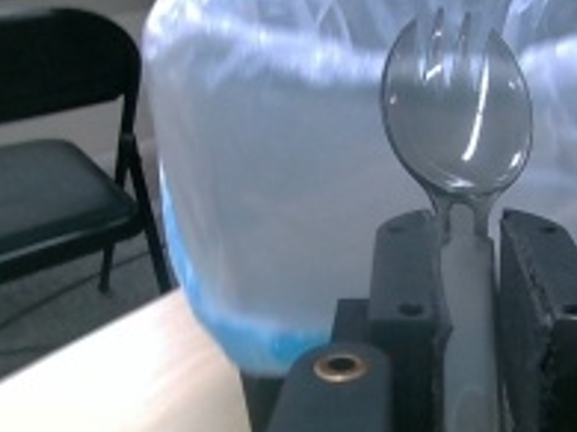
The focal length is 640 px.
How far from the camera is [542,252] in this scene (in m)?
0.088

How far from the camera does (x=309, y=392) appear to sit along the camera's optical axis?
6.7cm

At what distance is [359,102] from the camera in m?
0.185

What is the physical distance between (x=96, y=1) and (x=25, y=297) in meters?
0.721

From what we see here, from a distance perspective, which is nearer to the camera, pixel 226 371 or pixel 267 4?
pixel 267 4

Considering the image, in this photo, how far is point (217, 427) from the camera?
0.425m

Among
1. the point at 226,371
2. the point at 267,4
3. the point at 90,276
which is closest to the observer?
the point at 267,4

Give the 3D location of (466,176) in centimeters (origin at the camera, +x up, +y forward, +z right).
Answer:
(0.8, 13.1, 3.7)

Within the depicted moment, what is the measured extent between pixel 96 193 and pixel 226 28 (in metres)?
1.059

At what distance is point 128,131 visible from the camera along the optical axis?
47.34 inches

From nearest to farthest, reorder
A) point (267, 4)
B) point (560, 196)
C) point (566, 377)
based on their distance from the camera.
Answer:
point (566, 377), point (560, 196), point (267, 4)

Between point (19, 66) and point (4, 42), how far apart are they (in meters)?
0.046

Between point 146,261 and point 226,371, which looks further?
point 146,261

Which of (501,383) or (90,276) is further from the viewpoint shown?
(90,276)

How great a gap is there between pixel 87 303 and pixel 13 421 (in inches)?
48.16

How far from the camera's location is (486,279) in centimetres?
10.4

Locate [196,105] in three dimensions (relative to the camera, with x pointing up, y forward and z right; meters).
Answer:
(0.034, 0.207, -0.027)

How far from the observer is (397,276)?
86 mm

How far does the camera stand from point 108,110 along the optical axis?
174.5cm

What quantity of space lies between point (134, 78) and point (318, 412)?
108.6 cm

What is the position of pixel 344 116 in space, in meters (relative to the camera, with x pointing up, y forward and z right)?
(0.029, 0.188, 0.017)

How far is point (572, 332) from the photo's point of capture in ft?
0.234

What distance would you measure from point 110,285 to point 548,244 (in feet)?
5.470
